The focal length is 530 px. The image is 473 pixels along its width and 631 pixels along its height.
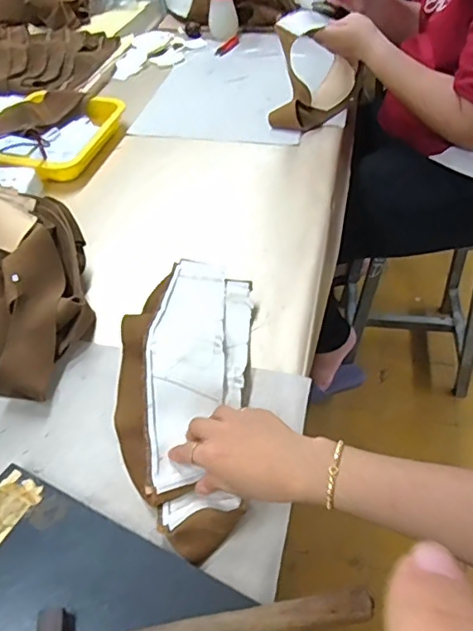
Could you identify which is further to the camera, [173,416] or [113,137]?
[113,137]

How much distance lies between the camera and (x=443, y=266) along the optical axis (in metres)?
1.637

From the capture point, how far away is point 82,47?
1.214 m

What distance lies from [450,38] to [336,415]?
3.568 ft

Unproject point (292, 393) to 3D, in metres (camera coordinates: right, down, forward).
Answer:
(0.061, 0.085, 0.576)

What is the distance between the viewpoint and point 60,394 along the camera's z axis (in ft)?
1.955

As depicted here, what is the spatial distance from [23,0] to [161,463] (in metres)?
1.309

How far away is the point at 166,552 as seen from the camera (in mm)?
460

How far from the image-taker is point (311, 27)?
952 mm

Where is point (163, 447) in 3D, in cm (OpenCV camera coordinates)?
(-7.3, 13.2, 52.8)

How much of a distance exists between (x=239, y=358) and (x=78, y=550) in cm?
25.0

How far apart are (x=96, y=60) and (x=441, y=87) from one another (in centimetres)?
74.3

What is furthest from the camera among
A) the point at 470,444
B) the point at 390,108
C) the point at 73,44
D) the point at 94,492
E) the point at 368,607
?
the point at 470,444

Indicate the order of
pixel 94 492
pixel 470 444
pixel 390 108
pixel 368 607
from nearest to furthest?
pixel 368 607 < pixel 94 492 < pixel 390 108 < pixel 470 444

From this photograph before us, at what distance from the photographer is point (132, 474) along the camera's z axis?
52.5cm

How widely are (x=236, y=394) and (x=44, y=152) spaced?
24.31 inches

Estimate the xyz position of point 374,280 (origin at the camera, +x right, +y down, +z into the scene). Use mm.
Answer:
(324, -81, 1235)

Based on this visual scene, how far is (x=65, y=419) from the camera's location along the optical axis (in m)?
0.573

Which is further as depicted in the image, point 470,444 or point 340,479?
point 470,444

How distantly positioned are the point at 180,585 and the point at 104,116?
833mm

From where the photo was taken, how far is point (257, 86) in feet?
3.583

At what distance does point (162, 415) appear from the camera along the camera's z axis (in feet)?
1.781

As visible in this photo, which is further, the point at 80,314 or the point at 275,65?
the point at 275,65
